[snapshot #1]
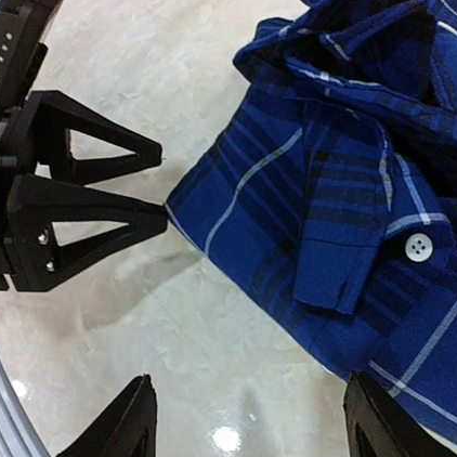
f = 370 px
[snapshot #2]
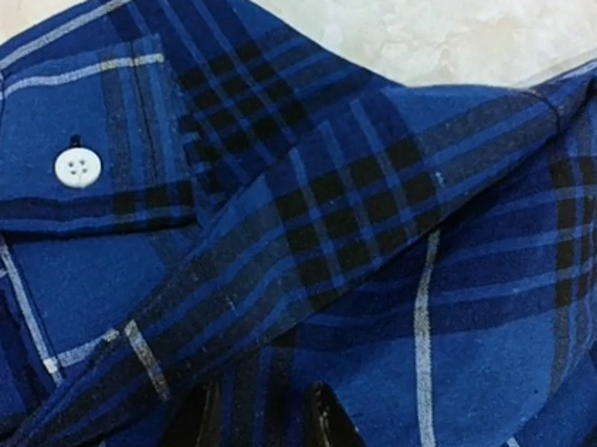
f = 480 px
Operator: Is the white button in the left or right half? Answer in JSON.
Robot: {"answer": "left"}
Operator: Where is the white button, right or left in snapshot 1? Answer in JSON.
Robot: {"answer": "right"}
